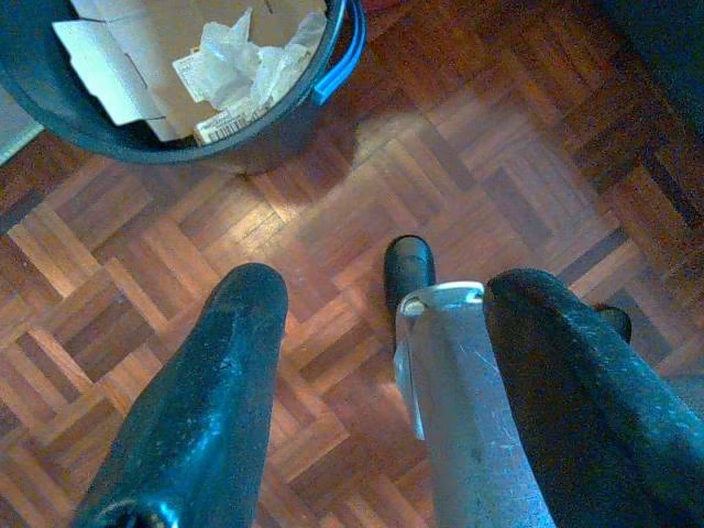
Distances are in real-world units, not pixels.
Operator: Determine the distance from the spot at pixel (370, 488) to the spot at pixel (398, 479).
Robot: Around 45 mm
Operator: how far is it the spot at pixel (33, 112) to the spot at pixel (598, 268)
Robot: Around 691 mm
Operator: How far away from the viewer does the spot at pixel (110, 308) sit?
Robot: Around 656 mm
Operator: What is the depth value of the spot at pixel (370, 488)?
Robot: Around 659 mm
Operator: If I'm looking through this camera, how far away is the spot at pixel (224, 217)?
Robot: Around 648 mm
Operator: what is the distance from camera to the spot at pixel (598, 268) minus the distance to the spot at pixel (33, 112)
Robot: Around 278 mm
